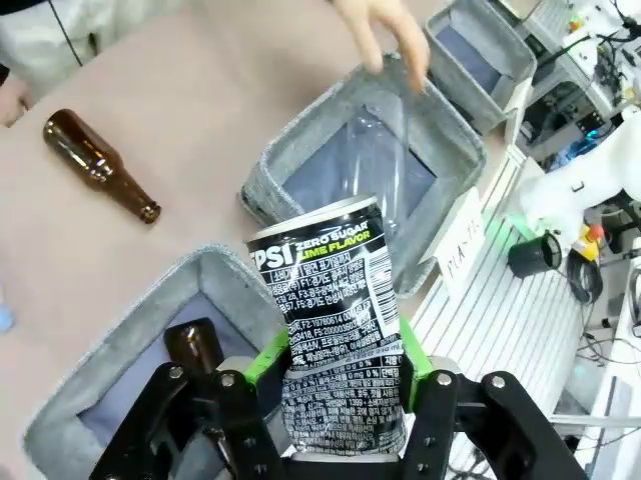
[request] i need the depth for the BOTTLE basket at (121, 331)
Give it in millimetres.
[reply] About 278 mm
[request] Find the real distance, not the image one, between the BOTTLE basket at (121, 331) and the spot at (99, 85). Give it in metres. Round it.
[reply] About 0.36 m
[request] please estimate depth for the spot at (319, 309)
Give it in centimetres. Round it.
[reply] About 12 cm
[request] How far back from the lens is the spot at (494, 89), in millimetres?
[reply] About 652 mm
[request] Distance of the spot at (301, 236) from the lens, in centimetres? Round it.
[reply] About 11 cm
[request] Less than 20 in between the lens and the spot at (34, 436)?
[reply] Yep
